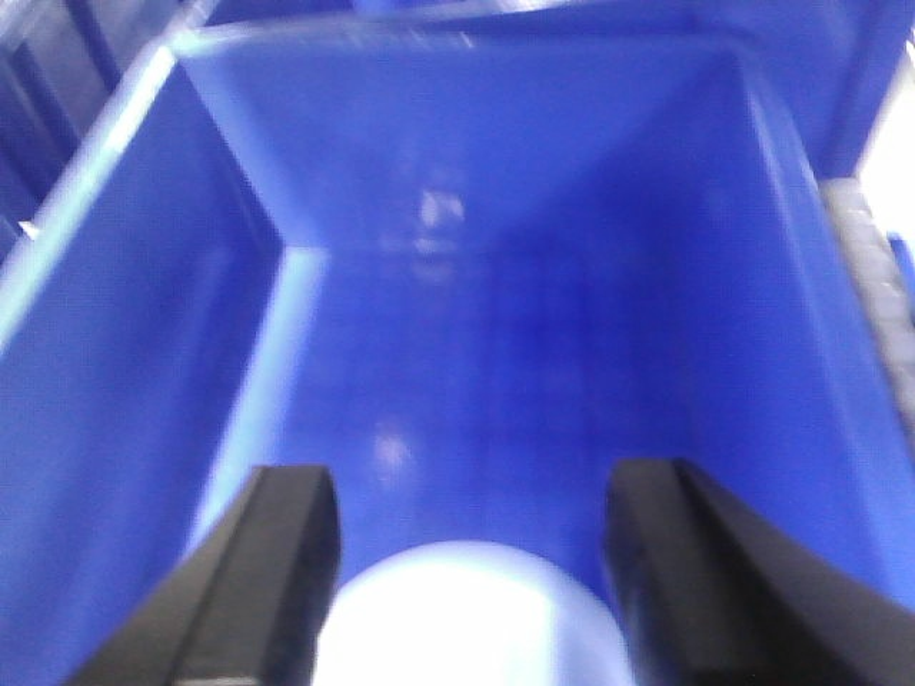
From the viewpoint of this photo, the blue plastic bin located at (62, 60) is 525 mm away.
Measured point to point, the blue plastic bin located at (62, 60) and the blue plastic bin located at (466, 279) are 339 mm apart.
